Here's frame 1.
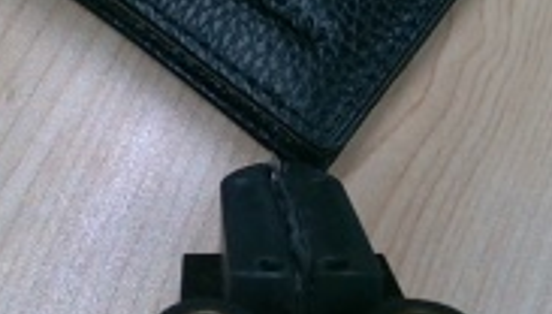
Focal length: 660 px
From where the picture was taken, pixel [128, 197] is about 11.6 cm away.
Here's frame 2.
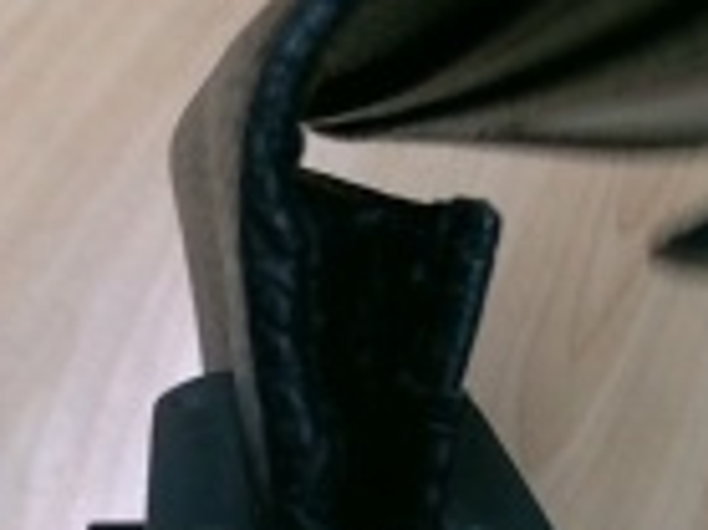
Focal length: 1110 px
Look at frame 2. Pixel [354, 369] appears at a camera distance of 8.9 cm.
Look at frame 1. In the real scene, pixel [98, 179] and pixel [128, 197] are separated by 0.6 cm, point to point.
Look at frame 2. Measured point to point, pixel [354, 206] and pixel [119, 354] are 22.9 cm apart.
